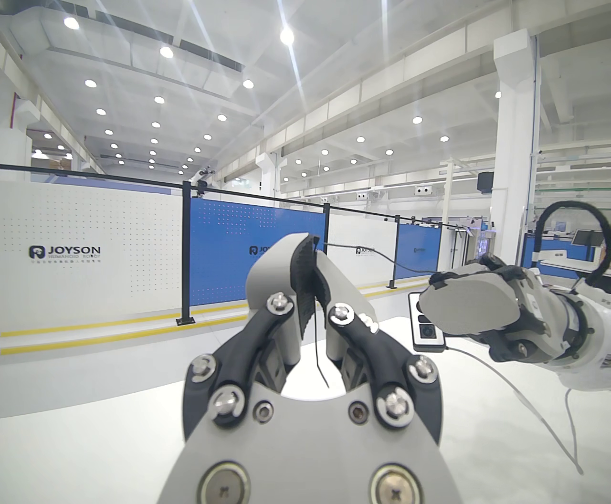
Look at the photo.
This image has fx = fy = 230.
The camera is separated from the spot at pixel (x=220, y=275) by six feet.
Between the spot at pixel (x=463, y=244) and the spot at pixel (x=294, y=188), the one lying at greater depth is the spot at pixel (x=294, y=188).
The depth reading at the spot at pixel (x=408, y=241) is eleven feet.
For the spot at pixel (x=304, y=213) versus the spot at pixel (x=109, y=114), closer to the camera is the spot at pixel (x=304, y=213).
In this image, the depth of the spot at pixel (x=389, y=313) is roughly nine feet.
